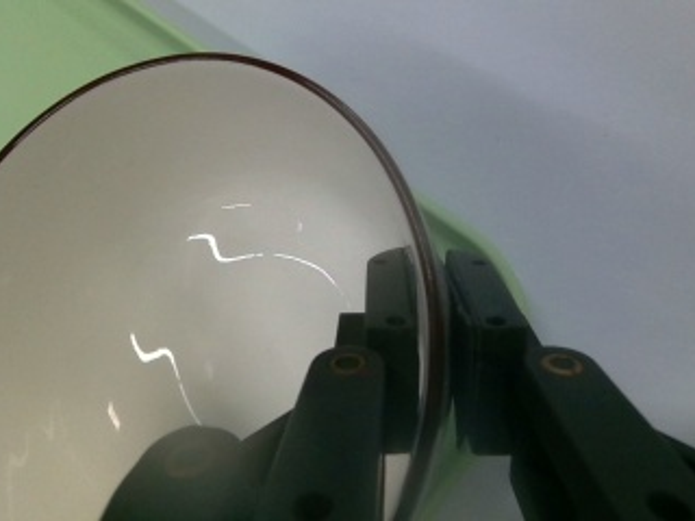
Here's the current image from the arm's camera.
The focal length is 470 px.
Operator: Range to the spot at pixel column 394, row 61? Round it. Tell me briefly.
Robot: It's 0.15 m away.
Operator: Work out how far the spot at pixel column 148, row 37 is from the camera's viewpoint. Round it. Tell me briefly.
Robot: It's about 0.18 m away.
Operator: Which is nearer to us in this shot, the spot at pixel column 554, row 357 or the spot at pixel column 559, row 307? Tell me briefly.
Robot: Going with the spot at pixel column 554, row 357.
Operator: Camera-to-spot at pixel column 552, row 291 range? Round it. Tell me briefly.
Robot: Maybe 0.12 m.
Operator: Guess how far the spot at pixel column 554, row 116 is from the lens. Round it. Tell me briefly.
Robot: 0.13 m.
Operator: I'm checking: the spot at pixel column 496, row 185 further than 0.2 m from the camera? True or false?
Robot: false
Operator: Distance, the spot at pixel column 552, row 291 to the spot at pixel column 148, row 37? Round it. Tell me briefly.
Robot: approx 0.17 m
